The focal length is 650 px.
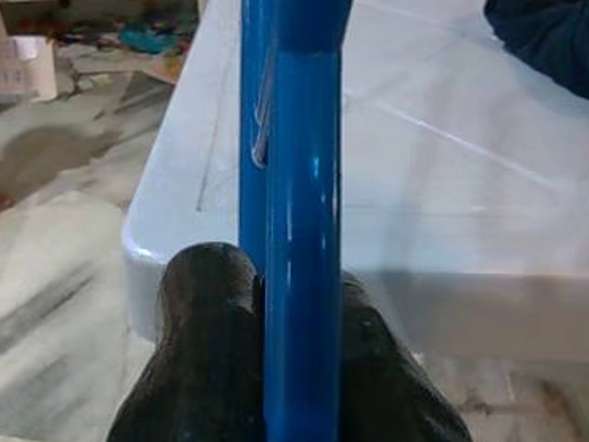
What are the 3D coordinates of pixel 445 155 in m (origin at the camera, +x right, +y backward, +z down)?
(0.063, -0.285, -0.028)

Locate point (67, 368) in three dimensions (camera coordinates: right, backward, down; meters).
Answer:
(-0.389, -1.069, 0.252)

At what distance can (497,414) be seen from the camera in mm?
1009

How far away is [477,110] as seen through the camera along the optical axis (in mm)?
320

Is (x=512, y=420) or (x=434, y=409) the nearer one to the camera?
(x=434, y=409)

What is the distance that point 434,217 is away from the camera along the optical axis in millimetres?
246

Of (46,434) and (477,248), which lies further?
(46,434)

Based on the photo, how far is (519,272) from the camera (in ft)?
0.722

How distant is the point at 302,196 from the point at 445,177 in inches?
8.67

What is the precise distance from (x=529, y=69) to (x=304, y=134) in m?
0.329

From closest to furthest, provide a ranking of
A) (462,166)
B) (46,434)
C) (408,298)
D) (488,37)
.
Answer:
(408,298) → (462,166) → (488,37) → (46,434)

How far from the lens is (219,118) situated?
1.005 ft

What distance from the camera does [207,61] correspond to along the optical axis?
0.364m

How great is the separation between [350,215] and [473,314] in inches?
2.21

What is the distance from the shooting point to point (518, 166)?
278 mm

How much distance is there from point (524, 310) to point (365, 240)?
5.7 cm

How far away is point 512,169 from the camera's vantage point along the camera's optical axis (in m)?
0.276

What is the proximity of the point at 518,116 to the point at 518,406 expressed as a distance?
2.671ft

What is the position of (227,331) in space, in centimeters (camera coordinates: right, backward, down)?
(-0.7, -6.9, 1.2)

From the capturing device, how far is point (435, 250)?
22.9cm

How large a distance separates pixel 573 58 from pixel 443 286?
0.520ft

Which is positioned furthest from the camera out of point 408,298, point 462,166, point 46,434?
point 46,434

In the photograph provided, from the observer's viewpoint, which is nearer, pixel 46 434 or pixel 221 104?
pixel 221 104
